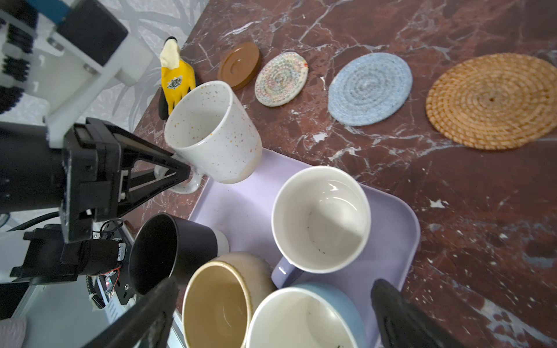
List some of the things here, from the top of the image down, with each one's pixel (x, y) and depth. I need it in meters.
1. brown round coaster: [242, 63]; 0.420 m
2. yellow black glove: [178, 78]; 0.494 m
3. multicolored woven coaster: [282, 79]; 0.355 m
4. light blue woven coaster: [370, 88]; 0.271 m
5. lavender tray: [242, 210]; 0.316 m
6. black cup: [167, 245]; 0.280 m
7. beige mug: [222, 297]; 0.233 m
8. light blue mug: [308, 315]; 0.220 m

